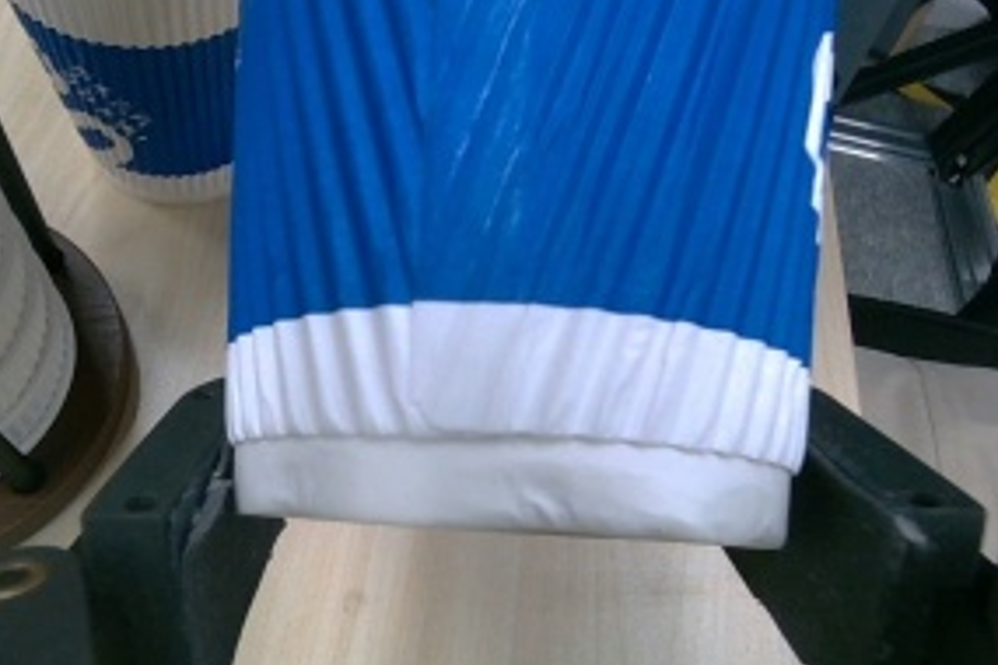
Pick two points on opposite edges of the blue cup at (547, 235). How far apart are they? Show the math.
True size ≈ 5.3 cm
Edge pixels: (233, 215), (816, 253)
Apparent size = sqrt((816 - 233)^2 + (253 - 215)^2) = 584 px
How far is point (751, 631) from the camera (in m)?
0.208
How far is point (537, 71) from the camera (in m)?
0.061
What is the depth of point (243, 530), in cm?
8.4
